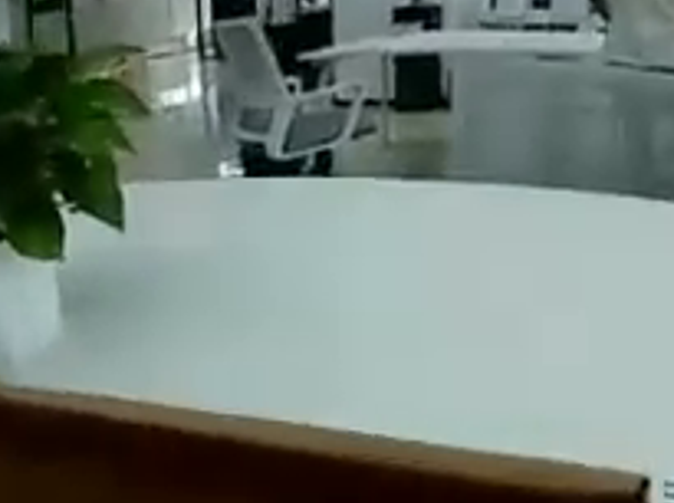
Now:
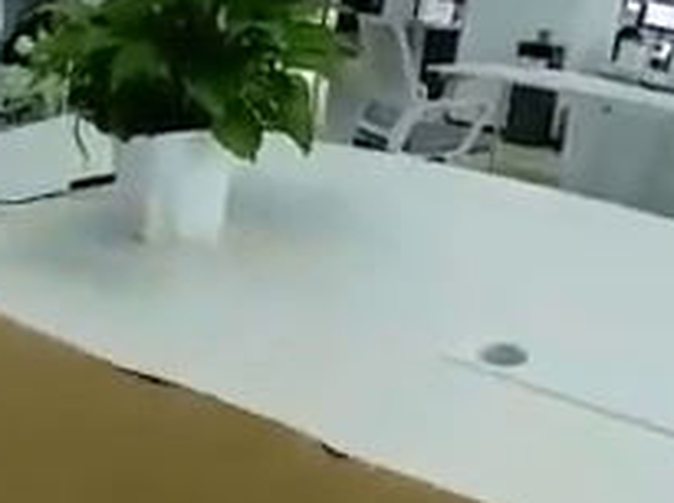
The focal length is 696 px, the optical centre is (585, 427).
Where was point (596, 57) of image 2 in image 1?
[475, 8]
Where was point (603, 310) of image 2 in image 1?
[475, 344]
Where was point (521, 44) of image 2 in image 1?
[395, 10]
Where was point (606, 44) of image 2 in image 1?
out of view
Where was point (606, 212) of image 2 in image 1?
[480, 197]
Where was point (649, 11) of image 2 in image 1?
out of view
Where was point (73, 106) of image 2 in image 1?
out of view
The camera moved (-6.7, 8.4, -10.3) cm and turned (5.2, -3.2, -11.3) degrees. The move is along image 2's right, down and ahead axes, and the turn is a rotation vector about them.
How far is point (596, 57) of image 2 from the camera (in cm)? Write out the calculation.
In image 1: (475, 8)
Lens distortion: too large to triangulate
Depth ~ 502.1 cm
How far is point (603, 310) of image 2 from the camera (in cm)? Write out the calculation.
In image 1: (475, 344)
Lens distortion: small
With the camera's turn undone = (475, 344) rotated by (-5.2, 3.2, 11.3) degrees = (527, 392)
Parallax in y = 392 - 310 = 82 px
Pixels from centre = 392 - 427 = -35 px
Depth = (focal length * move down - pixels from centre * move ahead) / parallax = (696 * 8.4 - (-35) * (-10.3)) / 82 = (5846.4 - 360.5) / 82 = 5485.9 / 82 = 66.9 cm
